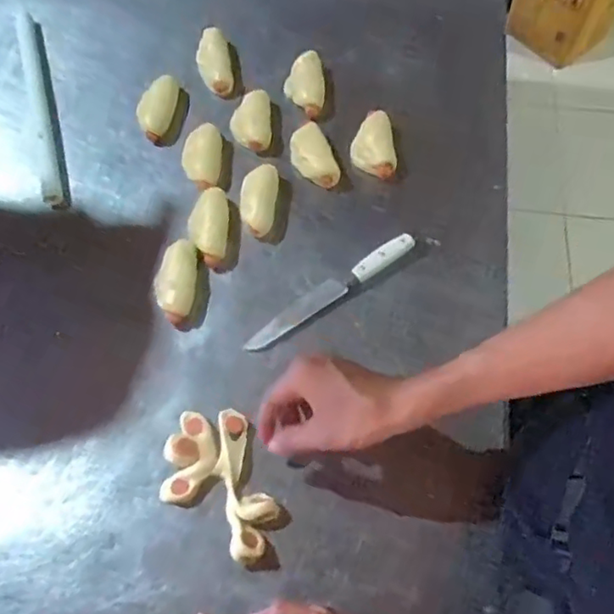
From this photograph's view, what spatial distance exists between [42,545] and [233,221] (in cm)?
36.6

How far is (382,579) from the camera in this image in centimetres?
51.0

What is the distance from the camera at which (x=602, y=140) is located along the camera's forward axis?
2032 millimetres

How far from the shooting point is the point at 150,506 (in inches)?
21.34

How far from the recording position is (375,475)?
21.62 inches

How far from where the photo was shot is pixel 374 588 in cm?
50.6

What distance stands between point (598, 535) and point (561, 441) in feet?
0.323

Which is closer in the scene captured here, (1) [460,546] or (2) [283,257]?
(1) [460,546]

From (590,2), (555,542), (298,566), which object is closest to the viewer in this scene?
(555,542)

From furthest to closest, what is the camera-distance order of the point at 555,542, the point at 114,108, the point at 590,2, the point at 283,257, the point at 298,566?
the point at 590,2 > the point at 114,108 > the point at 283,257 > the point at 298,566 > the point at 555,542

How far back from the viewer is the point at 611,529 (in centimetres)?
34.2

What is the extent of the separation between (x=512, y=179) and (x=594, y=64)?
16.98 inches

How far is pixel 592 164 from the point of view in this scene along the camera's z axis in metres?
2.080

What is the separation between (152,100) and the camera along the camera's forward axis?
2.311ft

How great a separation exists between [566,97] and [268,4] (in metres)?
1.490

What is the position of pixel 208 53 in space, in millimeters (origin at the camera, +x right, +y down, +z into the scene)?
(-123, -316, 739)

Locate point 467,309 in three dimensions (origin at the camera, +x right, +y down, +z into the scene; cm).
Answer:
(16.9, 0.2, 62.3)

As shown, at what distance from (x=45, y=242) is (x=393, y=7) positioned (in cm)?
55.0

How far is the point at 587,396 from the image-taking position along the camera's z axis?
0.436 meters

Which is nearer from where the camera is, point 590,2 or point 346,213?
point 346,213

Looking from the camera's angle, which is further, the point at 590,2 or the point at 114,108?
the point at 590,2

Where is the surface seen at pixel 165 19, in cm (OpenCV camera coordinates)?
(-18.5, -37.7, 77.6)

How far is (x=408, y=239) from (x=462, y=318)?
100 mm
